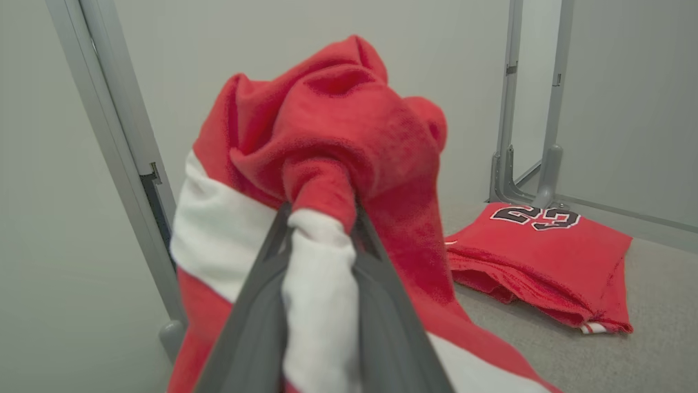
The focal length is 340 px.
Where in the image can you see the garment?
(330,143)

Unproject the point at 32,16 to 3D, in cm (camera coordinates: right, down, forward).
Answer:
(-33.8, -19.2, 32.0)

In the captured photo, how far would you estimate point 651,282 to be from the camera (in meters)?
0.363

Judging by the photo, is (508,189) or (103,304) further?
(508,189)

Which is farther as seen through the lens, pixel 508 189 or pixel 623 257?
pixel 508 189

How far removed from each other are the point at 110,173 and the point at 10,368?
28.4 centimetres

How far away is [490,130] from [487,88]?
0.453 feet

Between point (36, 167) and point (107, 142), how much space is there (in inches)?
3.14

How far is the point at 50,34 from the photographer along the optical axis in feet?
1.099

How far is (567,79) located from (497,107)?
0.729ft

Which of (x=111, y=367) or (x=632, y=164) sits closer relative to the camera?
(x=111, y=367)

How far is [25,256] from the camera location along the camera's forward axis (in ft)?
1.232

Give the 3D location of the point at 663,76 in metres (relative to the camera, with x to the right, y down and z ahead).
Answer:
(0.680, -0.260, 0.726)

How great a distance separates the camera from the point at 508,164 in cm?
109.8

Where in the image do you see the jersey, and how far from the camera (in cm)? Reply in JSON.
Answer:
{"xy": [544, 260], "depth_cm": 35.9}

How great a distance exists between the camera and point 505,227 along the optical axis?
0.435 meters

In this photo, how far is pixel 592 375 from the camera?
0.269m

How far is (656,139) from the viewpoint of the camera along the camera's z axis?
77.6 cm

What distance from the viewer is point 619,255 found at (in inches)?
15.41
